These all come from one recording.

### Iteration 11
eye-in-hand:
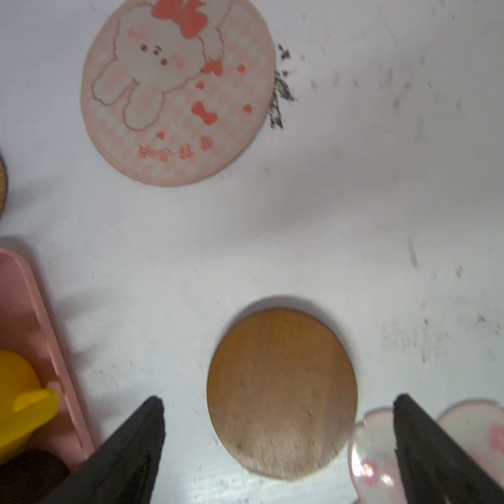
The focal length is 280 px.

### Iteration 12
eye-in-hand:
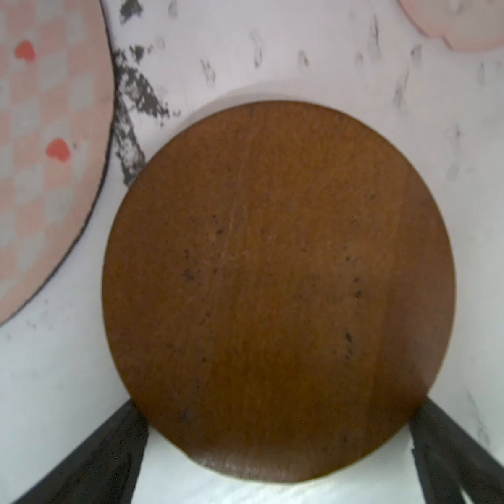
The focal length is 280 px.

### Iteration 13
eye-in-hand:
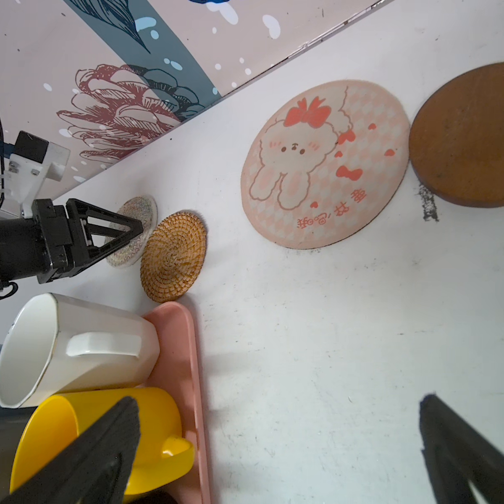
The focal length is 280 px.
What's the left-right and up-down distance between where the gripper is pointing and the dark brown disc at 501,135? right 0.163 meters, up 0.063 meters
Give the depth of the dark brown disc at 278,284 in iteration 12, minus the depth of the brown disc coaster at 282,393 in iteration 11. -0.117 meters
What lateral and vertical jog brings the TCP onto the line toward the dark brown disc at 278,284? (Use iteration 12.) right 0.001 meters, up 0.040 meters
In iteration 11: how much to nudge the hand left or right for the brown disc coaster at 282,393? right 0.004 meters
